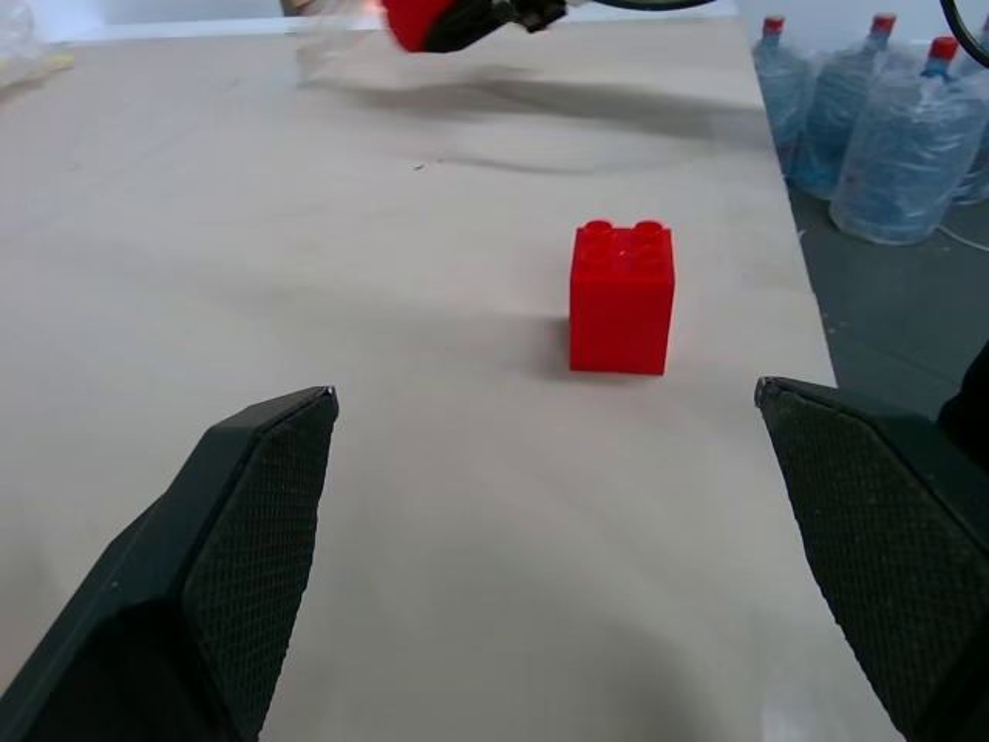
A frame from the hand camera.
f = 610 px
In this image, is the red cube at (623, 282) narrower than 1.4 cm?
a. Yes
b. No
b
